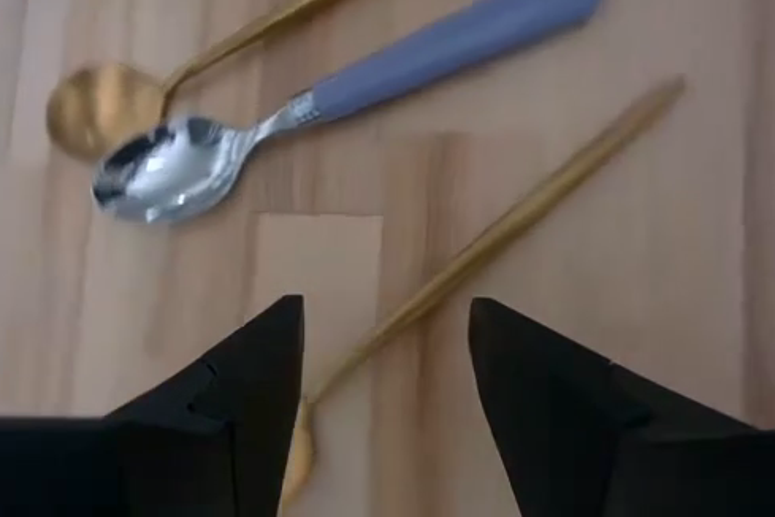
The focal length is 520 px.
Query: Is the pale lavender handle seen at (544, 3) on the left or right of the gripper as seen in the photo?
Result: Right.
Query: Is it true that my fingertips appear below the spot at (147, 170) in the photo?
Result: Yes.
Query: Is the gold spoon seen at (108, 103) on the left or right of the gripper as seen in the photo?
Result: Left.
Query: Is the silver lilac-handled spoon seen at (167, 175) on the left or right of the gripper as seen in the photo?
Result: Left.
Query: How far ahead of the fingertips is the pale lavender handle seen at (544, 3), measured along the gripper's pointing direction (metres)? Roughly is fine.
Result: Roughly 0.06 m.
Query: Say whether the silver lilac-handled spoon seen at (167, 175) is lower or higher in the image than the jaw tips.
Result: Higher.
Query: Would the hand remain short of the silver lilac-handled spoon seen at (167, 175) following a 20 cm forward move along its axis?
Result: No.
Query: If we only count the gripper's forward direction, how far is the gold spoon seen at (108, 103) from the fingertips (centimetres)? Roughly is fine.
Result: Roughly 8 cm.
